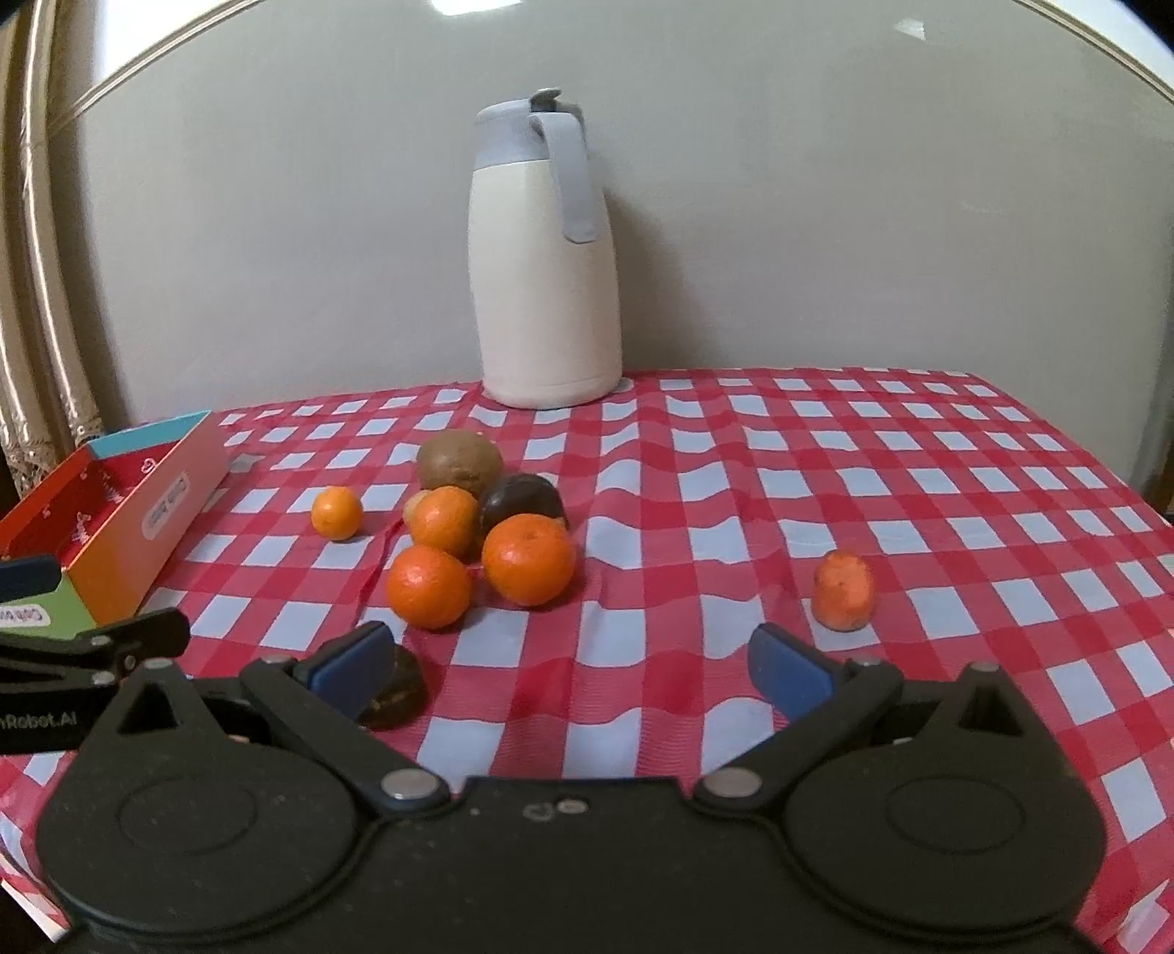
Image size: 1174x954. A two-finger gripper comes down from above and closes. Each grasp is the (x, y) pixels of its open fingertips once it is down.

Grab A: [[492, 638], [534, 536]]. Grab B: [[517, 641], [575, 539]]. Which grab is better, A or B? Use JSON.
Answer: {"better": "B", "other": "blocked"}

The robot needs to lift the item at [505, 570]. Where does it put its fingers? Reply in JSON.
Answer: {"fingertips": [[542, 637], [585, 542]]}

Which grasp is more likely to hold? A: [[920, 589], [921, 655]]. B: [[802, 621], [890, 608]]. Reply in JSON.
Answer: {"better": "B", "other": "misses"}

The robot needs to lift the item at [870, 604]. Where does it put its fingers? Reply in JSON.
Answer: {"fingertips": [[787, 588], [894, 616]]}

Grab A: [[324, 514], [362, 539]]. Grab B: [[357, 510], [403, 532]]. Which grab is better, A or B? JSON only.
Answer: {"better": "A", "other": "slips"}

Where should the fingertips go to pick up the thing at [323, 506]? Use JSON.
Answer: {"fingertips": [[295, 551], [384, 503]]}

